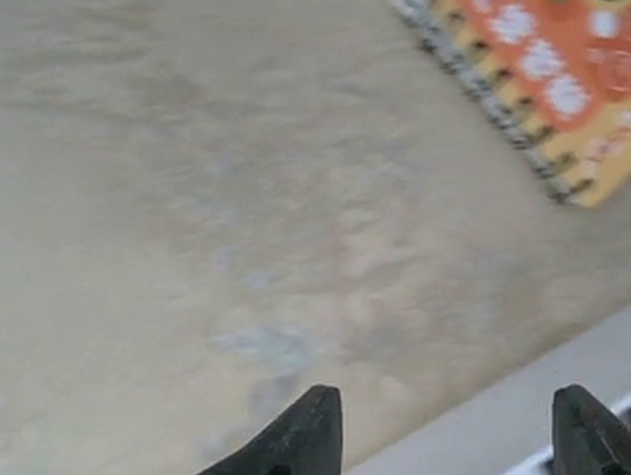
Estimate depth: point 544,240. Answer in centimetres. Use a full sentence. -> The estimated depth of point 544,240 from the camera is 29.4 centimetres.
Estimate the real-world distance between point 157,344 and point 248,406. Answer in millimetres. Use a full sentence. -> Point 157,344 and point 248,406 are 37 millimetres apart.
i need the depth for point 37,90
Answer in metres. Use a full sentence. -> The distance between the lens and point 37,90 is 0.273 metres.
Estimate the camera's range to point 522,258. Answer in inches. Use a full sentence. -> Along the camera's viewing axis, point 522,258 is 11.6 inches out.
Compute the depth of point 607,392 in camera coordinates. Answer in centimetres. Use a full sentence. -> The estimated depth of point 607,392 from the camera is 22.2 centimetres.
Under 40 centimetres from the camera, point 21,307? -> yes
